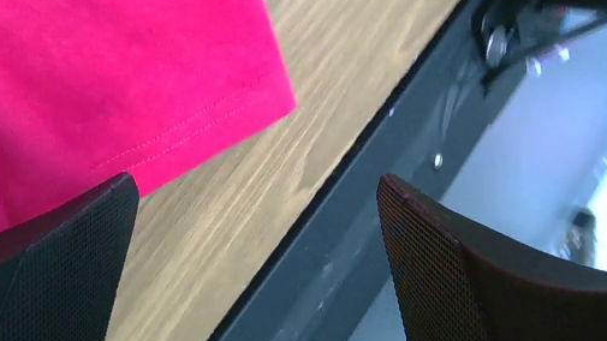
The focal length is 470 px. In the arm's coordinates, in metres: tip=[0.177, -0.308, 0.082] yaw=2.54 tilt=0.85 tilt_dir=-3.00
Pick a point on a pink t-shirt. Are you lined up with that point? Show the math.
Pink t-shirt: pixel (79, 33)
Spot straight below the gripper: (162, 130)
Error right in the image ≈ -0.029 m
Error up in the image ≈ 0.043 m
Image right, in the arm's axes = (cos(yaw), sin(yaw)) = (cos(2.54), sin(2.54)) = (-0.824, 0.566)
Image up, in the arm's axes = (-sin(yaw), cos(yaw)) = (-0.566, -0.824)
Move = error right × image right + error up × image up = -0.029 × (-0.824, 0.566) + 0.043 × (-0.566, -0.824) = (0.000, -0.052) m
New position = tip + move = (0.177, -0.308) + (0.000, -0.052) = (0.177, -0.360) m
Distance to move = √(0.000² + (-0.052)²) = 0.052 m
Lined up (within 0.02 m)? 0.052 ≥ 0.02, so no
